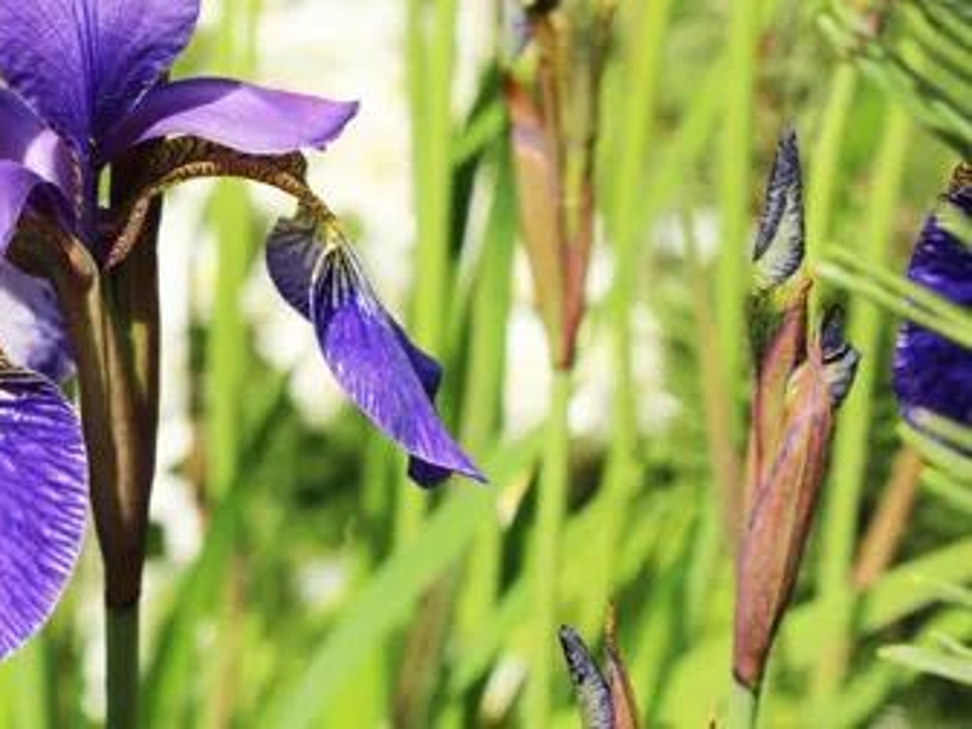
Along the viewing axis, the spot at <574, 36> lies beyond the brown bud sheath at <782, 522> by 65mm.
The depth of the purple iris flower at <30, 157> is 301mm.
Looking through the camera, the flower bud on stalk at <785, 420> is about 272mm away.
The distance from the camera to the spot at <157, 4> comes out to 294mm.
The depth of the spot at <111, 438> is 289mm.
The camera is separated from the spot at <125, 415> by 289mm.
